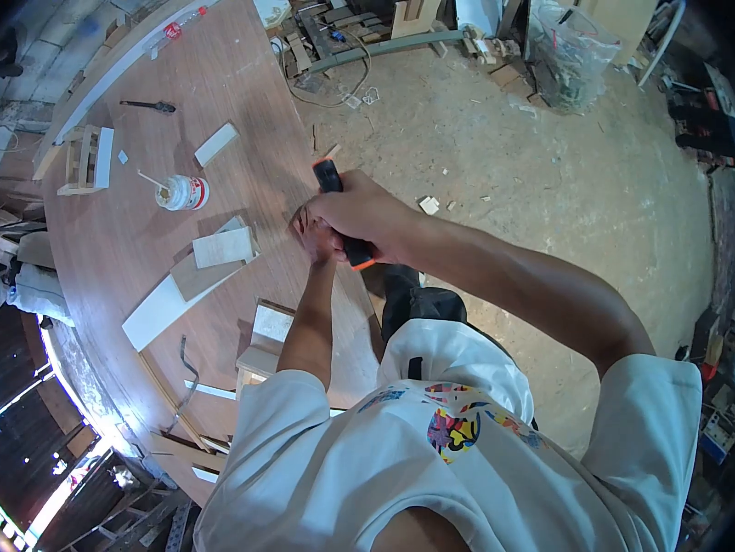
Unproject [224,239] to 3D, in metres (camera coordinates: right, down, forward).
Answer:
(-0.310, -0.081, 0.559)

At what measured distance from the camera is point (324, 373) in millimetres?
372

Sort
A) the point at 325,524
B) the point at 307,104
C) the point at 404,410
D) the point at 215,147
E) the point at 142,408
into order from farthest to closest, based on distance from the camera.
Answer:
the point at 307,104
the point at 142,408
the point at 215,147
the point at 404,410
the point at 325,524

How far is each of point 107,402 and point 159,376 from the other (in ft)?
7.400

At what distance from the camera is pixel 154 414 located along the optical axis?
0.742 m

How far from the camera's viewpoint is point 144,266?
632 mm

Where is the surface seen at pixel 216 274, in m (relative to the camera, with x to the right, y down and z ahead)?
(-0.357, -0.005, 0.604)

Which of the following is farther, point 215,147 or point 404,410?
point 215,147

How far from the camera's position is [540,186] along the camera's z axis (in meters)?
1.282

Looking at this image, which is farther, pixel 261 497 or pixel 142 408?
pixel 142 408

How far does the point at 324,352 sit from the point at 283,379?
9.4 cm

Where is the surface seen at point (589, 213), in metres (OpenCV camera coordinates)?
(1.382, -0.395, 1.321)

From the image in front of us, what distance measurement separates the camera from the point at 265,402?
28.5cm

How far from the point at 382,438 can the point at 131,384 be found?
3.477 ft

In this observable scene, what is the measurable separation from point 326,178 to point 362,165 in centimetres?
110.3

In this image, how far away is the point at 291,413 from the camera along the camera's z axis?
273 mm

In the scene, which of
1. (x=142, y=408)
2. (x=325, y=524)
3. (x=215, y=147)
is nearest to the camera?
(x=325, y=524)

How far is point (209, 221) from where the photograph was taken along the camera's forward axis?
1.992 ft

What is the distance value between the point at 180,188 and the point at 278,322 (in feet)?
1.252

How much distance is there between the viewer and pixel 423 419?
26.3 cm

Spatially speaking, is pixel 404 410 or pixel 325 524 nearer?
pixel 325 524

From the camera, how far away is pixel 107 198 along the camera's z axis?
60.1 cm

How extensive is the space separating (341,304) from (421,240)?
0.451 meters
